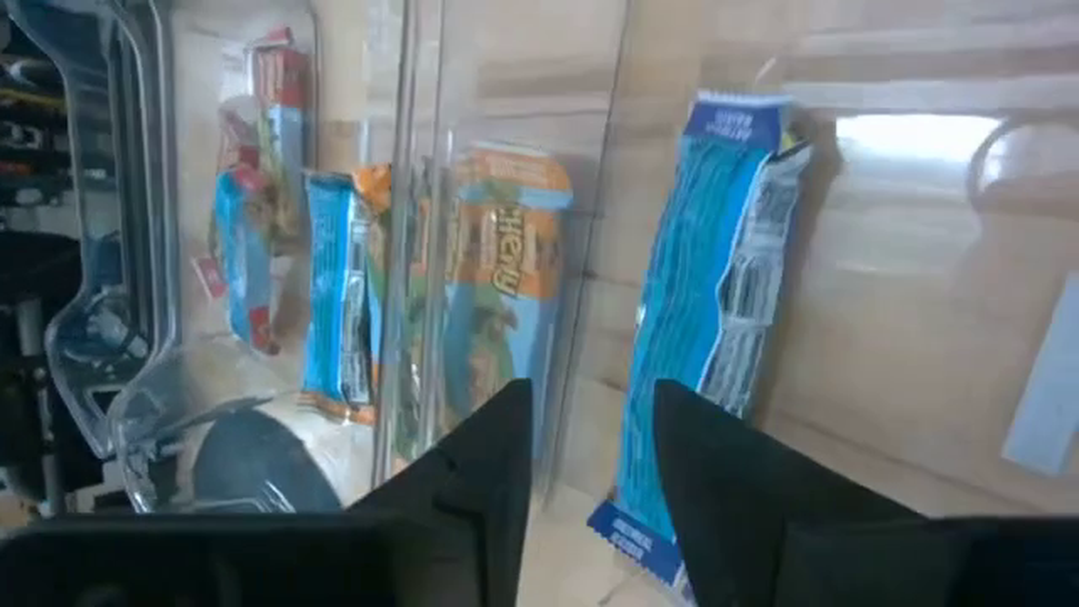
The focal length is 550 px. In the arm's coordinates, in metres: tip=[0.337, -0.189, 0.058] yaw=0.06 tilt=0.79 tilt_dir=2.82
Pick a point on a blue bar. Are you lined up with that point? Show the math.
Blue bar: at (708, 321)
Where the gripper would land, going straight down: (698, 366)
Offset right in the image ~ 0.003 m
Offset up in the image ~ 0.012 m
Image right, in the arm's axes = (cos(yaw), sin(yaw)) = (cos(0.06), sin(0.06)) = (0.998, 0.060)
Image up, in the arm's axes = (-sin(yaw), cos(yaw)) = (-0.060, 0.998)
Move = offset right * image right + offset up * image up = 0.003 * (0.998, 0.060) + 0.012 * (-0.060, 0.998) = (0.002, 0.012) m
New position = tip + move = (0.337, -0.189) + (0.002, 0.012) = (0.339, -0.177) m
Length of the move = sqrt(0.002**2 + 0.012**2) = 0.012 m
Lined up (within 0.02 m)? 0.012 < 0.02, so yes
